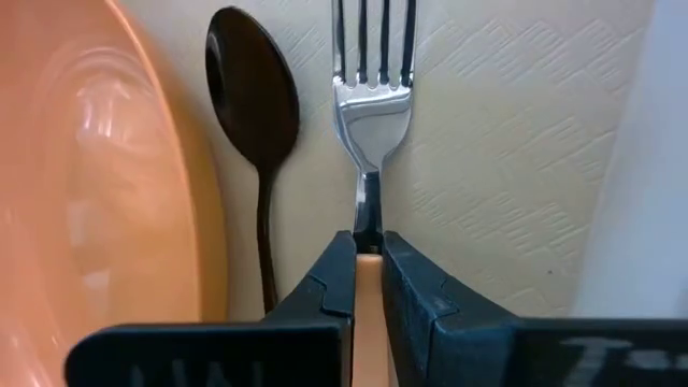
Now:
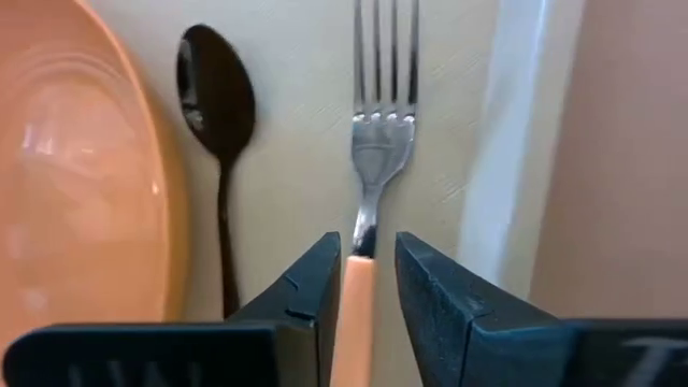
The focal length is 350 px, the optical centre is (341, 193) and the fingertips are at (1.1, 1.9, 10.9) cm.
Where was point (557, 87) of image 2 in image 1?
out of view
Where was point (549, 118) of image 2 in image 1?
out of view
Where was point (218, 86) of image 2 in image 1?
[249, 74]
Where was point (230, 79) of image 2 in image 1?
[263, 64]
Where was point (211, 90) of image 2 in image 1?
[240, 79]
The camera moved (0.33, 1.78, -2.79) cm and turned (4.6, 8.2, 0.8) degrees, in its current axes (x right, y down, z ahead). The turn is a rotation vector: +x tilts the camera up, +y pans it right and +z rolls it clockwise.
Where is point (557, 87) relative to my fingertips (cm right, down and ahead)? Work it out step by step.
Same point in image 1: out of view, so can't triangulate
Estimated depth: about 11.0 cm
Right of the camera = (x - centre x) * depth / focal length = (557 - 341) * 11.0 / 350 = 6.8 cm
Down from the camera = (y - centre y) * depth / focal length = (87 - 193) * 11.0 / 350 = -3.3 cm
Offset = (right, down, depth) - fingertips = (6.8, -3.3, 11.0) - (1.1, 1.9, 10.9) = (5.7, -5.2, 0.1) cm
Would closing now pinch that exact spot? no
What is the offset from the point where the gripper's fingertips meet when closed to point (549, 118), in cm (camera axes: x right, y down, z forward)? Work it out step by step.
Same point in image 1: out of view, so can't triangulate
Estimated depth: about 11.2 cm
Right of the camera = (x - centre x) * depth / focal length = (549 - 341) * 11.2 / 350 = 6.7 cm
Down from the camera = (y - centre y) * depth / focal length = (118 - 193) * 11.2 / 350 = -2.4 cm
Offset = (right, down, depth) - fingertips = (6.7, -2.4, 11.2) - (1.1, 1.9, 10.9) = (5.6, -4.3, 0.3) cm
Would closing now pinch that exact spot? no
